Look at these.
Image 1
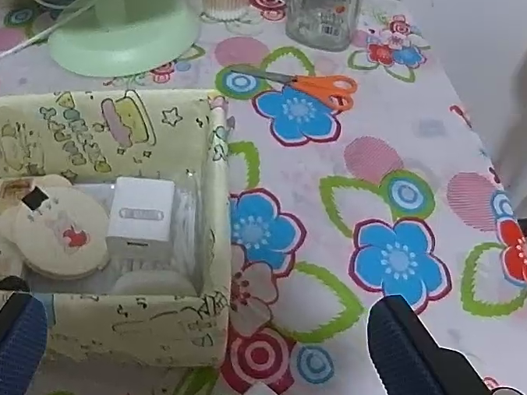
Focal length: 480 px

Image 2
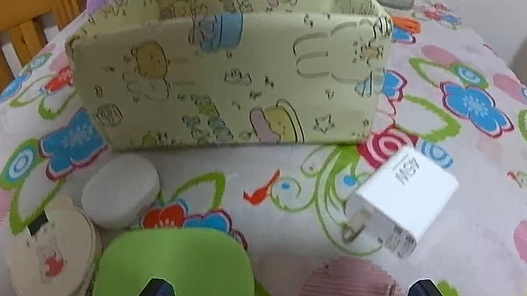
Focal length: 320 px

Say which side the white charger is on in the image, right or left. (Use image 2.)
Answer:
Right.
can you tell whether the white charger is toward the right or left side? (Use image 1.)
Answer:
Left.
